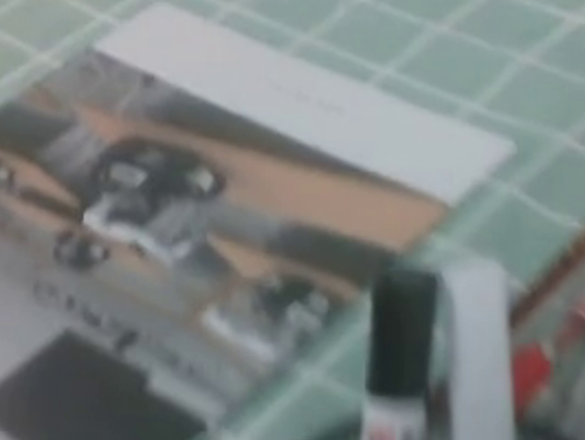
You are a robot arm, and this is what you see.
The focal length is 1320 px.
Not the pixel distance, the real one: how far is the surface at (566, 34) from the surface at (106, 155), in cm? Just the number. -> 22.3
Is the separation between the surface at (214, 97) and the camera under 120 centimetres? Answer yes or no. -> Yes
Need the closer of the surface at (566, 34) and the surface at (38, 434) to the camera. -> surface at (38, 434)
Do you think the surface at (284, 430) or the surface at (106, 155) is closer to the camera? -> surface at (284, 430)
